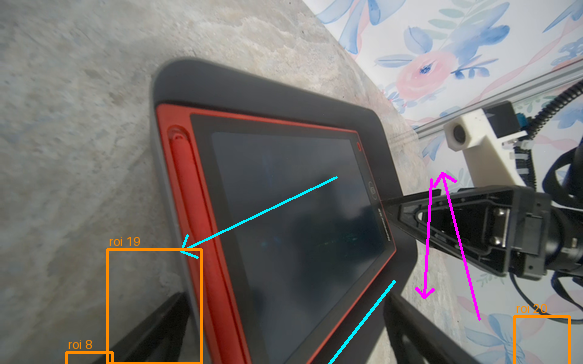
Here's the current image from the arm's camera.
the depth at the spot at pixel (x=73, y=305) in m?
0.081 metres, roughly.
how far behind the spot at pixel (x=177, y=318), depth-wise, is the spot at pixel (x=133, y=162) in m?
That's about 0.021 metres.
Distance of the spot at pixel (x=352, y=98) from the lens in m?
0.335 metres from the camera.
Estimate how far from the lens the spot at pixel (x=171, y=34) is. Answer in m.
Roughly 0.137 metres.
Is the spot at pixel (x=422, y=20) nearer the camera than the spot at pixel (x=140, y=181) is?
No.
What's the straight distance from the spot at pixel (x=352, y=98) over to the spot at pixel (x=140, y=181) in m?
roughly 0.322 metres
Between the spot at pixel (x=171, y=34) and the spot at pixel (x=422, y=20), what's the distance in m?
My estimate is 0.438 metres.
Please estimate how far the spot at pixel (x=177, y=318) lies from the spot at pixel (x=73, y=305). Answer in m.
Roughly 0.040 metres in a straight line.
